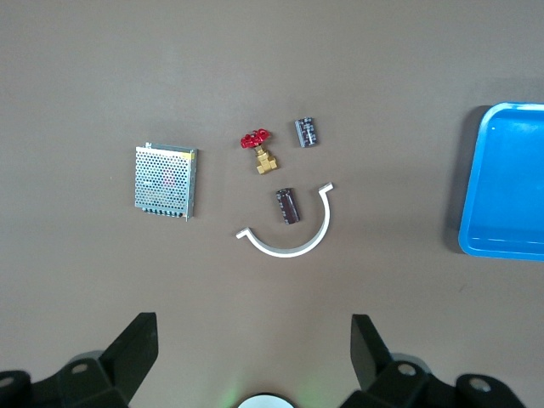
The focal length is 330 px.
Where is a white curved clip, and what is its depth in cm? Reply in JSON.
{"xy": [280, 252], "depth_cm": 62.1}
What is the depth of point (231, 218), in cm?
63.1
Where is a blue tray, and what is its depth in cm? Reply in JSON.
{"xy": [503, 212], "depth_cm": 59.2}
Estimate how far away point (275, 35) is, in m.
0.55
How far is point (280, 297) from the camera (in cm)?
66.1
